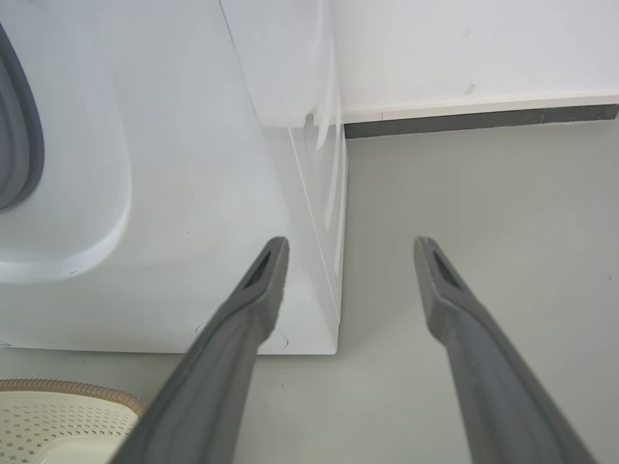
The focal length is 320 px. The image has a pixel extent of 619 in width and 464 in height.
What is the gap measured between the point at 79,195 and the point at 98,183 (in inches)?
1.15

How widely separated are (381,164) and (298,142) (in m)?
0.51

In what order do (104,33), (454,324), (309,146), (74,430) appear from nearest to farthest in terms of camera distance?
(454,324)
(104,33)
(309,146)
(74,430)

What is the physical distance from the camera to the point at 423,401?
1.320 feet

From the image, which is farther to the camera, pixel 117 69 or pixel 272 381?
pixel 272 381

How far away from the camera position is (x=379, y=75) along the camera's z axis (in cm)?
71.1

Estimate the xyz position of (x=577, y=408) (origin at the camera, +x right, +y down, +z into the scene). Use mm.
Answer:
(332, 221, 353)

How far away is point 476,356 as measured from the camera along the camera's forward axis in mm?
68

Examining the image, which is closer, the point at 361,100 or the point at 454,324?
the point at 454,324

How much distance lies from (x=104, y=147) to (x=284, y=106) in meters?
0.13

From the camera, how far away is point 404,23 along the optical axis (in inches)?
24.51

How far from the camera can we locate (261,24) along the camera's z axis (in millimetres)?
189

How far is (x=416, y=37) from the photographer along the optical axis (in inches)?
25.06

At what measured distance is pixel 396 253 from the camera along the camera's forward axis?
56.7cm

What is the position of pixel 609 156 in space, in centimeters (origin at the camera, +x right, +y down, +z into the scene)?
(65.4, -16.6, 61.1)

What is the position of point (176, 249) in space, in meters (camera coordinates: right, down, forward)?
(-0.110, 0.014, 0.279)

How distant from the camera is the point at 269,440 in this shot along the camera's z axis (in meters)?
0.41

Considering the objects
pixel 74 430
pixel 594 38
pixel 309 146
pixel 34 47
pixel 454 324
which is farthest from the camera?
pixel 594 38

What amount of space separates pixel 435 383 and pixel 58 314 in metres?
0.48

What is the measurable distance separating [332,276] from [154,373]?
31.7 cm

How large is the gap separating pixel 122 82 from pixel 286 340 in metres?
0.33

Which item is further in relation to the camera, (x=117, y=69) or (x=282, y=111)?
(x=282, y=111)

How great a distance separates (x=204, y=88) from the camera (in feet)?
0.55
